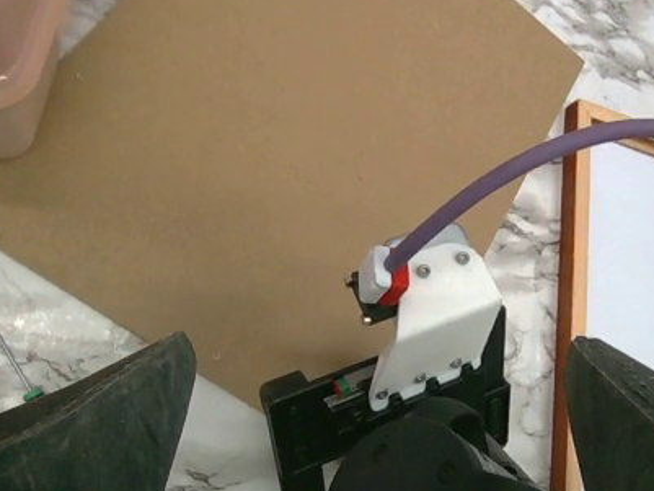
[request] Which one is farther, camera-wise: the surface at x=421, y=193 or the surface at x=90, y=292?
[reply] the surface at x=421, y=193
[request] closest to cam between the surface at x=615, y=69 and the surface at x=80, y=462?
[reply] the surface at x=80, y=462
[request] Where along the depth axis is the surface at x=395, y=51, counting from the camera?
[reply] 50.2 cm
